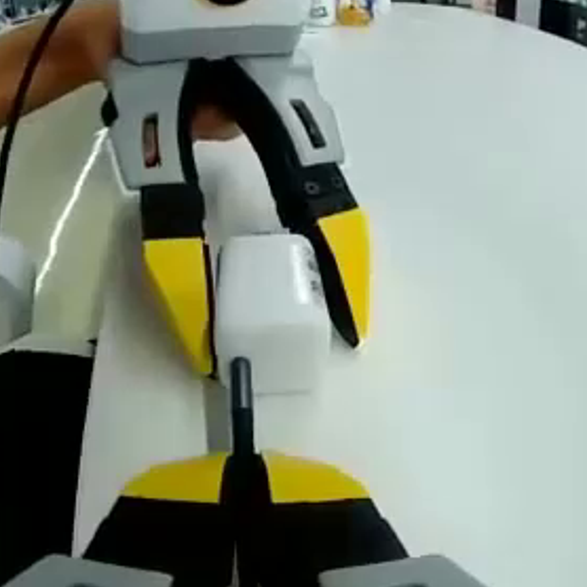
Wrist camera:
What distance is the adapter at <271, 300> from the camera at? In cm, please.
approx. 13.6 cm
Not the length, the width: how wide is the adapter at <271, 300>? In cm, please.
approx. 3.3 cm
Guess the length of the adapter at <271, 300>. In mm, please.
approx. 54 mm
